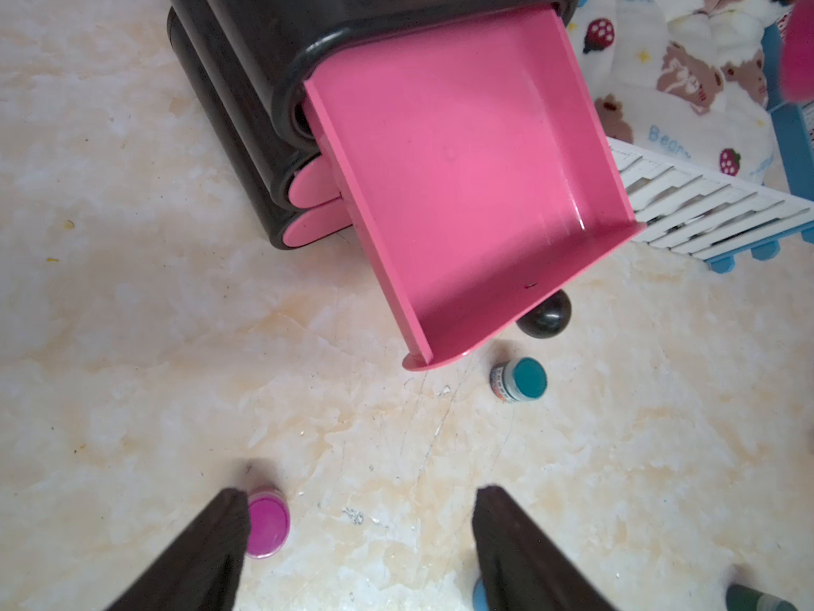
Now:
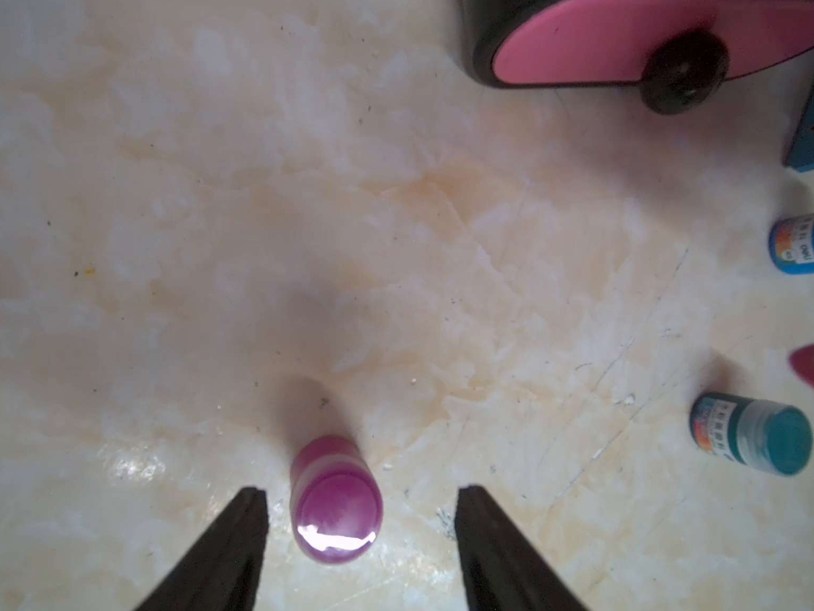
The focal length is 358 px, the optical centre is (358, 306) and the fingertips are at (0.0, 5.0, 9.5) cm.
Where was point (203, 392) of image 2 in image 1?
[170, 492]
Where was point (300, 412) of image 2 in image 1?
[234, 481]
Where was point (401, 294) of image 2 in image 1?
[278, 384]
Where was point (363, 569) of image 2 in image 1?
[304, 566]
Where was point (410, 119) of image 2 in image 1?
[254, 283]
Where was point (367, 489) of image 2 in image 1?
[282, 514]
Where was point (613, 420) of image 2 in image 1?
[440, 406]
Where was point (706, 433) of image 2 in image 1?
[498, 391]
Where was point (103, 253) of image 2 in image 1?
[89, 433]
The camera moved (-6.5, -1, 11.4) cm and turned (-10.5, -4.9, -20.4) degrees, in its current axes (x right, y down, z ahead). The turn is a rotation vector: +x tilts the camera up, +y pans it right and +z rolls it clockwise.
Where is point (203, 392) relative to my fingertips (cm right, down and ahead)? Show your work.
In image 1: (170, 492)
Lens distortion: small, but non-square pixels can throw off triangulation
Depth by eye ≈ 15.0 cm
Right of the camera ≈ -6.5 cm
Down from the camera ≈ 3.4 cm
Offset = (right, down, depth) − fingertips = (-6.5, 3.4, 15.0) − (0.0, 5.0, 9.5) = (-6.5, -1.6, 5.5) cm
If I closed now, would that point be between the fingertips? no
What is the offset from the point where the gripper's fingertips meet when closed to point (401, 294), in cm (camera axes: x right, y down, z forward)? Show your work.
In image 1: (278, 384)
Lens distortion: small
Without the rotation = (278, 384) rotated by (10.5, 4.9, 20.4) degrees = (300, 292)
Parallax in x = 300 − 401 = -101 px
Pixels from centre = 300 − 358 = -58 px
Depth = (focal length × move right − pixels from centre × move ahead) ÷ parallax = (358 × (-6.5) − (-58) × 11.4) ÷ (-101) = (-2327 − (-661.2)) ÷ (-101) = -1665.8 ÷ (-101) = 16.5 cm
Right of the camera = (x − centre x) × depth ÷ focal length = (401 − 358) × 16.5 ÷ 358 = 2.0 cm
Down from the camera = (y − centre y) × depth ÷ focal length = (294 − 306) × 16.5 ÷ 358 = -0.6 cm
Offset = (right, down, depth) − fingertips = (2.0, -0.6, 16.5) − (0.0, 5.0, 9.5) = (2.0, -5.6, 7.0) cm
If I closed now, would that point be between the fingertips? no
